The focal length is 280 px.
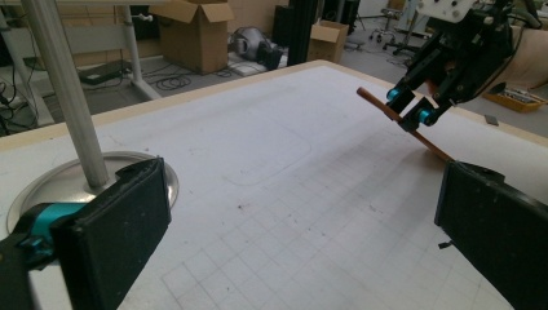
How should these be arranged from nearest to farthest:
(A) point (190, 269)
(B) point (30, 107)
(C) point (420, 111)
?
1. (A) point (190, 269)
2. (C) point (420, 111)
3. (B) point (30, 107)

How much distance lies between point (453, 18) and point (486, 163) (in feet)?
0.927

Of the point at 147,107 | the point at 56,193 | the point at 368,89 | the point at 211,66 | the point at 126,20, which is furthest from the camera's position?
the point at 211,66

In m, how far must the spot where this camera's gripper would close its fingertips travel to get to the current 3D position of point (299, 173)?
0.240

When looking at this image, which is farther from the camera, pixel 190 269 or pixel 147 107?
pixel 147 107

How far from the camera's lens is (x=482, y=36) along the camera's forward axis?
269 millimetres

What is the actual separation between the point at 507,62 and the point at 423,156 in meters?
0.169

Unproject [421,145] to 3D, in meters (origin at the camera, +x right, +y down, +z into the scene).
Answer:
(0.240, -0.014, 0.449)

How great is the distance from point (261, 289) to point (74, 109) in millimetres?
208

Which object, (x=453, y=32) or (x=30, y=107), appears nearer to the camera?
(x=453, y=32)

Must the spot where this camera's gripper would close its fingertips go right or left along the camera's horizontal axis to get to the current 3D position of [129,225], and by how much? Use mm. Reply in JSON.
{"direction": "left", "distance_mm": 45}

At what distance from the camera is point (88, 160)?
250 millimetres

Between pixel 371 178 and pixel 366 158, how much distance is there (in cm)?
4.7

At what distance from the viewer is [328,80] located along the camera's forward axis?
66.2 cm

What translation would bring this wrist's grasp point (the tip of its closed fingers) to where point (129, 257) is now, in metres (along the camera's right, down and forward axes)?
(-0.045, 0.018, -0.046)

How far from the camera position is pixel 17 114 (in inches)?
58.09

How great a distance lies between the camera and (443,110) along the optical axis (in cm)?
30.3

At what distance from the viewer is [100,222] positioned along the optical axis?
0.057 metres

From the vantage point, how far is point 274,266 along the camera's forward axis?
9.36 inches

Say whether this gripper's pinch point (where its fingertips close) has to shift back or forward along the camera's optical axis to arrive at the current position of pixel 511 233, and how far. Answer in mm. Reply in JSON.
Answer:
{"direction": "back", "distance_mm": 49}

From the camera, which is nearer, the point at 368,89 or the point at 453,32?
the point at 453,32

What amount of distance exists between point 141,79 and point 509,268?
2.089 meters

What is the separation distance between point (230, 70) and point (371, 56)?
80.27 inches

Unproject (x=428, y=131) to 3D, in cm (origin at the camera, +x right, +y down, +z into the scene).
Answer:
(28.0, -4.2, 50.0)

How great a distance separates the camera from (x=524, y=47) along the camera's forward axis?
0.280 meters

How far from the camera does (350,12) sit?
11.604ft

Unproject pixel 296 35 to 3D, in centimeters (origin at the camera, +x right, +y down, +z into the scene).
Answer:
(12.8, -63.9, 150.1)
